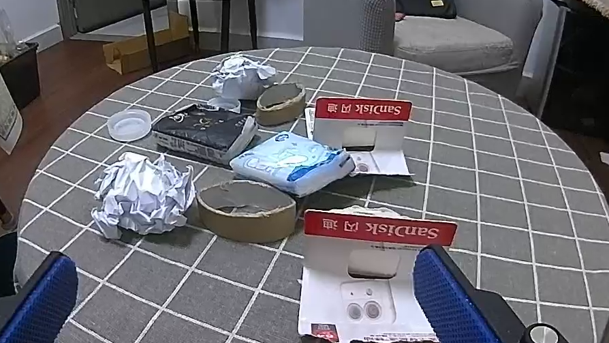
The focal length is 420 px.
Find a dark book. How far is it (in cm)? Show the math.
Position in the image: (204, 132)
Edge pixels: (155, 120), (250, 144)
Size in the image = √((250 - 155)² + (144 - 120)²) = 98 px
Real size ≈ 8.2 cm
Distance from the camera = focal length · real size / size in the image = 420 · 8.2 / 98 = 35.1 cm
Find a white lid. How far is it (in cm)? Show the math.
Position in the image: (129, 124)
Edge pixels: (107, 131), (152, 120)
Size in the image = √((152 - 107)² + (131 - 120)²) = 46 px
Real size ≈ 4.3 cm
Distance from the camera = focal length · real size / size in the image = 420 · 4.3 / 46 = 39.3 cm
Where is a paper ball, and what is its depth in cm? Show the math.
Position in the image: (146, 194)
Edge pixels: (140, 235), (148, 157)
Size in the image = √((148 - 140)² + (235 - 157)²) = 78 px
Real size ≈ 5.0 cm
Distance from the camera = focal length · real size / size in the image = 420 · 5.0 / 78 = 26.9 cm
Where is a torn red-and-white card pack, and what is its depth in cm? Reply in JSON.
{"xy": [371, 277], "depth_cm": 21.2}
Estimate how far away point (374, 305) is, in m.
0.20
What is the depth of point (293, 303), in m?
0.21
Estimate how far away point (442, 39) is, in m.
1.08
